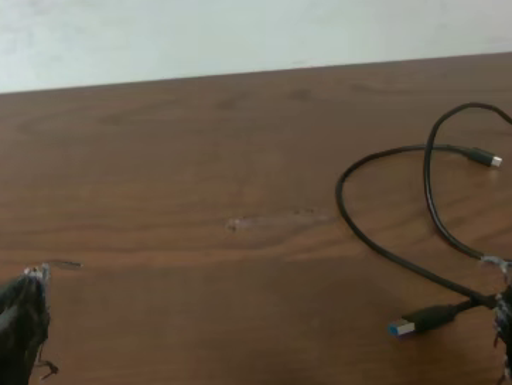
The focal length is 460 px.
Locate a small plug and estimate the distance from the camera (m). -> x=492, y=160, 0.41 m
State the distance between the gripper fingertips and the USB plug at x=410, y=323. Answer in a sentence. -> From the end effector fingertips to the USB plug at x=410, y=323 it is 0.22 m.
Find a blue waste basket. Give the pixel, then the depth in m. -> I'd need a view that shows the blue waste basket, and this one doesn't.
